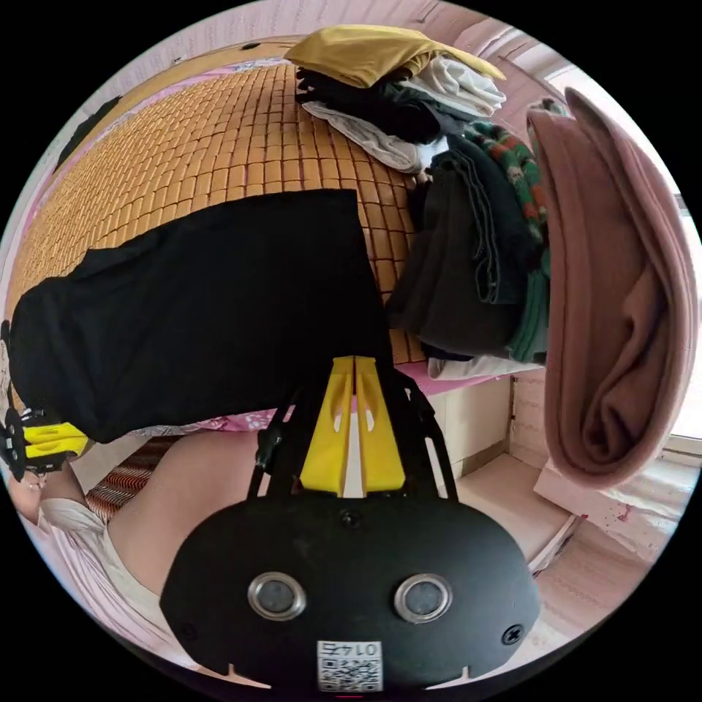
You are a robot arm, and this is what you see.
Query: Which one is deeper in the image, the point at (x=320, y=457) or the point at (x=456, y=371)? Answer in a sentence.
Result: Of the point at (x=456, y=371) and the point at (x=320, y=457), the more remote from the camera is the point at (x=456, y=371).
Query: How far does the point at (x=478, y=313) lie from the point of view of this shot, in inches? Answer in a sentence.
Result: The distance between the lens and the point at (x=478, y=313) is 7.3 inches.
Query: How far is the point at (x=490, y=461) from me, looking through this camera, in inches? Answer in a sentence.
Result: The point at (x=490, y=461) sits 42.9 inches from the camera.
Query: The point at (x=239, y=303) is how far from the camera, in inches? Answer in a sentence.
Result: The photo places the point at (x=239, y=303) at a depth of 7.7 inches.
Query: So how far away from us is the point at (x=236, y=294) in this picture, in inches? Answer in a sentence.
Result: Looking through the camera, the point at (x=236, y=294) is about 7.7 inches away.
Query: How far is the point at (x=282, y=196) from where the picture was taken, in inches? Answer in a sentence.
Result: The estimated depth of the point at (x=282, y=196) from the camera is 8.0 inches.
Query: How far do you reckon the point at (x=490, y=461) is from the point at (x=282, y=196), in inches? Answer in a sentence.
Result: Measured point to point, the point at (x=490, y=461) and the point at (x=282, y=196) are 64.6 inches apart.
